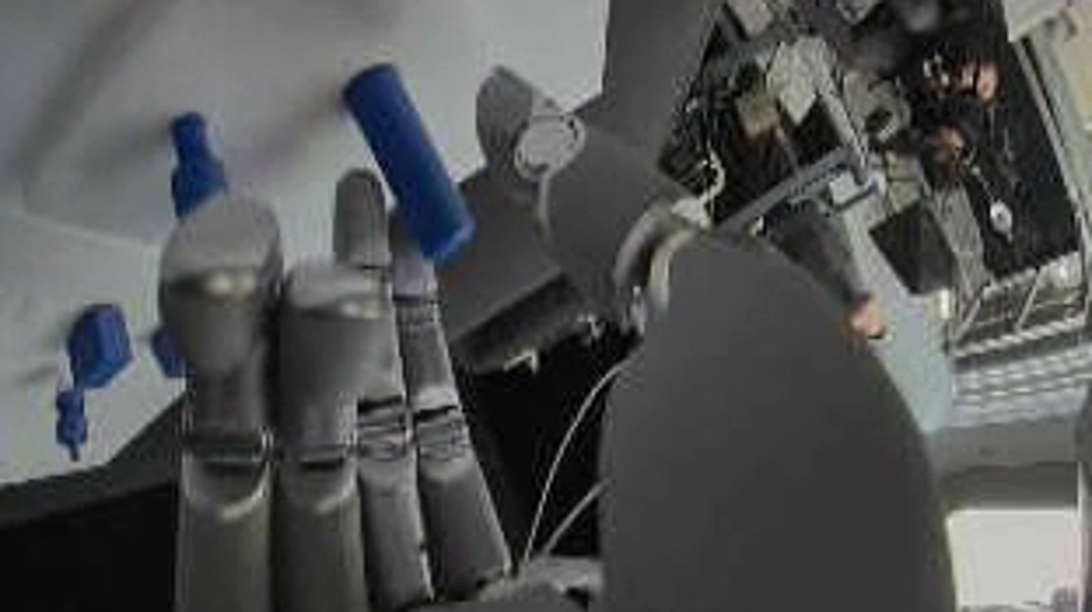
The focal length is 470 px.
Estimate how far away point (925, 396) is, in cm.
265.9
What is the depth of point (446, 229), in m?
0.113
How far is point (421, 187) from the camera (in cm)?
11.3
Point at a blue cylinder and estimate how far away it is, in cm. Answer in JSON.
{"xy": [376, 96], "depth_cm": 11.6}
